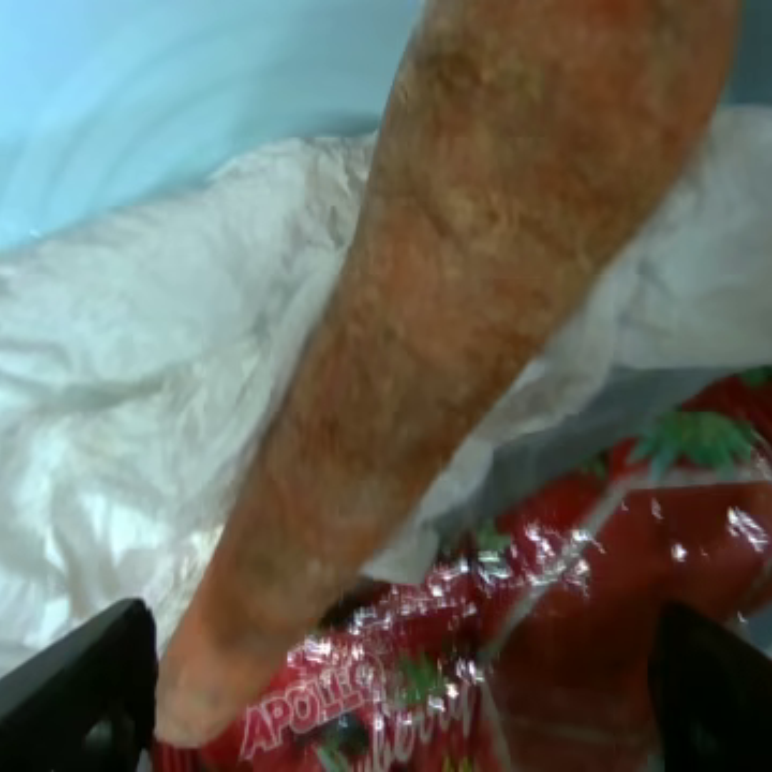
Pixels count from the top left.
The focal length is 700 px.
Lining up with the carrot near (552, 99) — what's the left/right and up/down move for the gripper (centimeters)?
right by 1.5 cm, up by 6.8 cm
